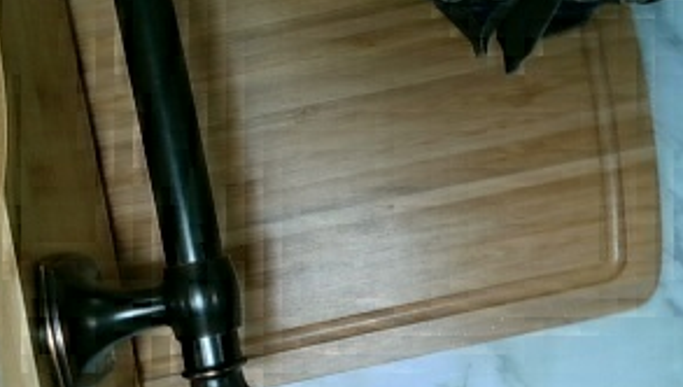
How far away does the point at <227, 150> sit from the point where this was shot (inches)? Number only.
13.3
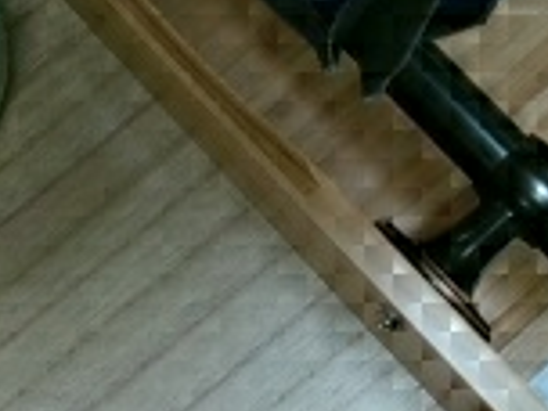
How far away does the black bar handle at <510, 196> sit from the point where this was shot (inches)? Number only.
14.2
